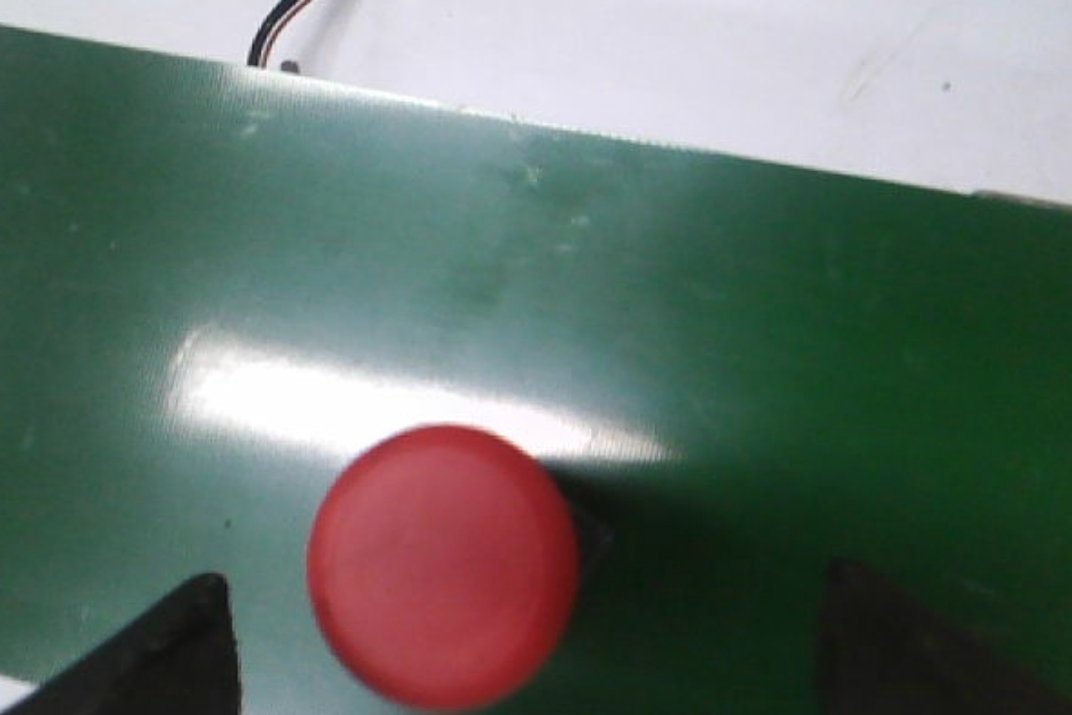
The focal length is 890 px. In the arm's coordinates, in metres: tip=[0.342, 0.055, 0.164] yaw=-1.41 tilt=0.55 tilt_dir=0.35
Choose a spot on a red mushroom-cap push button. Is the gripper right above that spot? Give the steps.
Red mushroom-cap push button: at (443, 567)
Where the gripper would land: (545, 637)
Gap right in the image ≈ -0.013 m
Gap up in the image ≈ 0.009 m
Image right, in the arm's axes = (cos(yaw), sin(yaw)) = (cos(-1.41), sin(-1.41)) = (0.160, -0.987)
Image up, in the arm's axes = (-sin(yaw), cos(yaw)) = (0.987, 0.160)
Move = gap right × image right + gap up × image up = -0.013 × (0.160, -0.987) + 0.009 × (0.987, 0.160) = (0.007, 0.014) m
New position = tip + move = (0.342, 0.055) + (0.007, 0.014) = (0.349, 0.069) m
Distance to move = √(0.007² + 0.014²) = 0.016 m
Lined up (within 0.02 m)? 0.016 < 0.02, so yes
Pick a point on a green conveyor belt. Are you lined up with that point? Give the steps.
Green conveyor belt: at (673, 305)
Where the gripper would land: (545, 637)
Gap right in the image ≈ 0.023 m
Gap up in the image ≈ 0.064 m
Image right, in the arm's axes = (cos(yaw), sin(yaw)) = (cos(-1.41), sin(-1.41)) = (0.160, -0.987)
Image up, in the arm's axes = (-sin(yaw), cos(yaw)) = (0.987, 0.160)
Move = gap right × image right + gap up × image up = 0.023 × (0.160, -0.987) + 0.064 × (0.987, 0.160) = (0.067, -0.012) m
New position = tip + move = (0.342, 0.055) + (0.067, -0.012) = (0.409, 0.043) m
Distance to move = √(0.067² + (-0.012)²) = 0.068 m
Lined up (within 0.02 m)? 0.068 ≥ 0.02, so no
